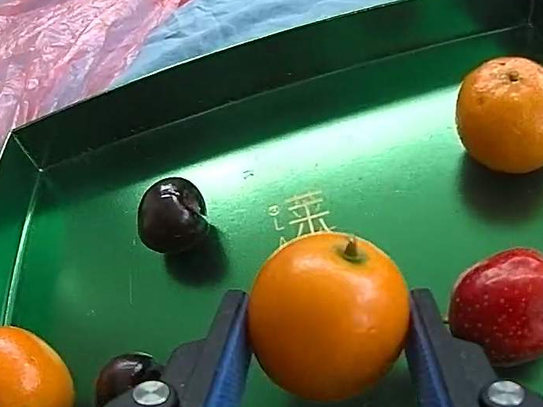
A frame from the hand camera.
- If this photo were rotated a full 360 degrees, would the stemmed orange near (330, 318) end up to the left or right of the red strawberry near (509, 306)?
(A) right
(B) left
- B
- Viewed from the camera, which direction does the stemmed orange near (330, 318) move if it trades places with the red strawberry near (509, 306): left or right?
(A) right
(B) left
- A
